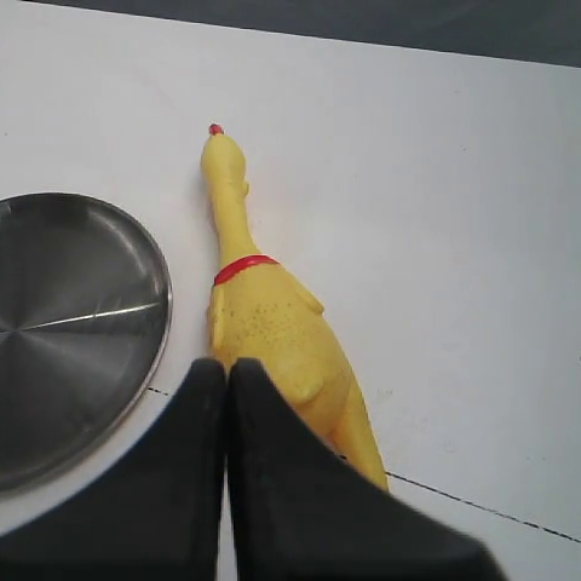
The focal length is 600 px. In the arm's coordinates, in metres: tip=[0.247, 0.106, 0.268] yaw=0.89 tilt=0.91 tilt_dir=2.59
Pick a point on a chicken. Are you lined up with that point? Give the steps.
Chicken: at (269, 317)
Going straight down, the gripper lands at: (287, 564)
Error right in the image ≈ 0.000 m
Error up in the image ≈ 0.134 m
Image right, in the arm's axes = (cos(yaw), sin(yaw)) = (cos(0.89), sin(0.89)) = (0.629, 0.777)
Image up, in the arm's axes = (-sin(yaw), cos(yaw)) = (-0.777, 0.629)
Move = error right * image right + error up * image up = 0.000 * (0.629, 0.777) + 0.134 * (-0.777, 0.629) = (-0.104, 0.084) m
Target = tip + move = (0.247, 0.106) + (-0.104, 0.084) = (0.143, 0.190) m
Length of the move = sqrt((-0.104)^2 + 0.084^2) = 0.134 m
Lined up (within 0.02 m)? 0.134 >= 0.02, so no
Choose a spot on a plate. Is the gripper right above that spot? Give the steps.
Plate: at (1, 340)
Going straight down, the gripper lands at: (287, 564)
Error right in the image ≈ -0.217 m
Error up in the image ≈ 0.161 m
Image right, in the arm's axes = (cos(yaw), sin(yaw)) = (cos(0.89), sin(0.89)) = (0.629, 0.777)
Image up, in the arm's axes = (-sin(yaw), cos(yaw)) = (-0.777, 0.629)
Move = error right * image right + error up * image up = -0.217 * (0.629, 0.777) + 0.161 * (-0.777, 0.629) = (-0.262, -0.067) m
Target = tip + move = (0.247, 0.106) + (-0.262, -0.067) = (-0.015, 0.039) m
Length of the move = sqrt((-0.262)^2 + (-0.067)^2) = 0.270 m
Lined up (within 0.02 m)? 0.270 >= 0.02, so no
